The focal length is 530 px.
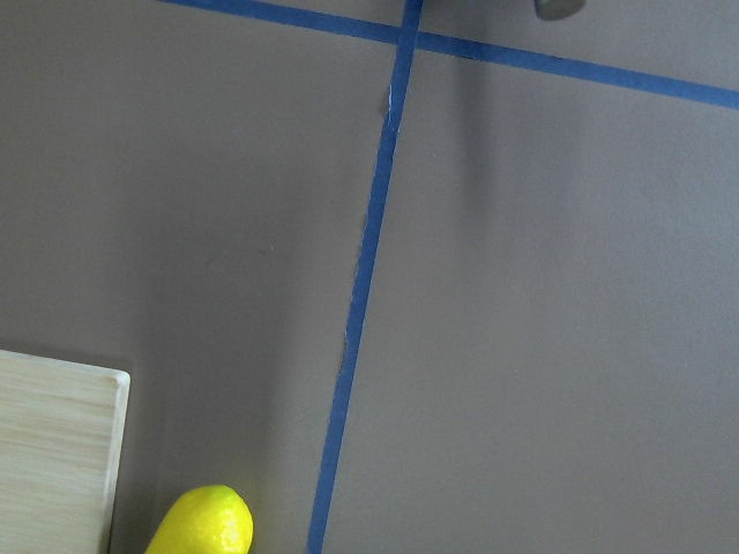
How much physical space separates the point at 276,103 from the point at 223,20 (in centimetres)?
5.7

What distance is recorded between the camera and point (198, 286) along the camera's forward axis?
326 millimetres

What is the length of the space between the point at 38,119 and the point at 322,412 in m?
0.25

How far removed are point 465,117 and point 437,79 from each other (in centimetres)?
2.8

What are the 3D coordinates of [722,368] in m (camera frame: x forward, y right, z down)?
(0.332, 0.219, 0.058)

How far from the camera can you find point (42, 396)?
0.32 metres

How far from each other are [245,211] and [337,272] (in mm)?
67

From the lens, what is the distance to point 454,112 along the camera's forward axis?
1.050 ft

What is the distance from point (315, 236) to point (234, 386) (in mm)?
105

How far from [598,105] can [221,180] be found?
23.1 centimetres

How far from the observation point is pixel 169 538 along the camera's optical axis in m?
0.29

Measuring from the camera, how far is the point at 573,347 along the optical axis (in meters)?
0.33

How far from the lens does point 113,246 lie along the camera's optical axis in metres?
0.32

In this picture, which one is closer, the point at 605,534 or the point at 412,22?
the point at 412,22

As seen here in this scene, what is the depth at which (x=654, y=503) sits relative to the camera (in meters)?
0.34

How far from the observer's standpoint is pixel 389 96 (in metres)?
0.32

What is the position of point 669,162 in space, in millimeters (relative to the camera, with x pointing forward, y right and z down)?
(323, 181, -69)

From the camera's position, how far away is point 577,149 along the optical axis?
0.32m

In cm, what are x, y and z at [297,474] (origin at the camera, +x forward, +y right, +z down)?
(33.4, -4.6, 12.5)
